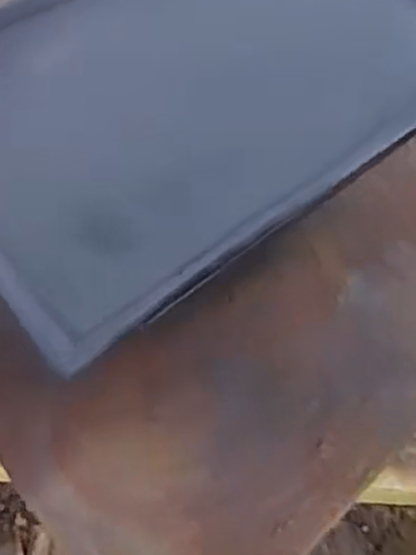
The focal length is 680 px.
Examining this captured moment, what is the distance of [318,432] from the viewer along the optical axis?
21.22 inches

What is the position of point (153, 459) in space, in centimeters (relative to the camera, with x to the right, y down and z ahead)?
(-4.0, 12.4, 50.6)

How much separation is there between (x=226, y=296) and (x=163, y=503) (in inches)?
6.34

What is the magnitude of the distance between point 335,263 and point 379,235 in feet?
0.183

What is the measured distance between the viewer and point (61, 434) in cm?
50.2

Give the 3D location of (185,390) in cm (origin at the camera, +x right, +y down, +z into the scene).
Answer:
(-1.9, 8.1, 53.2)

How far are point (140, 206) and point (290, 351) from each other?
0.220 metres

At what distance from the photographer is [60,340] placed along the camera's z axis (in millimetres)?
338

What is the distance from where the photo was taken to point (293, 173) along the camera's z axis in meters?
0.405

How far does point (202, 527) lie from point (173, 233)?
219 millimetres

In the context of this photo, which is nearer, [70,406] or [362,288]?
[70,406]

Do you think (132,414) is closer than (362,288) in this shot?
Yes

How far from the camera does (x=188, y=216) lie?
38.9cm

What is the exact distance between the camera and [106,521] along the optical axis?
1.604ft

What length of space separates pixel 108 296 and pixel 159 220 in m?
0.059

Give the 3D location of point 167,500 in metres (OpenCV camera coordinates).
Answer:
(-0.029, 0.148, 0.498)

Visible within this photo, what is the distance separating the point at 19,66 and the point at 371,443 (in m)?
0.367

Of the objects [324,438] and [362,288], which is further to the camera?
[362,288]

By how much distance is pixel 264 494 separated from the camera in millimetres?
509

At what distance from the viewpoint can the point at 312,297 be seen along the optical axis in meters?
0.587

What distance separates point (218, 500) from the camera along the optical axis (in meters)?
0.502
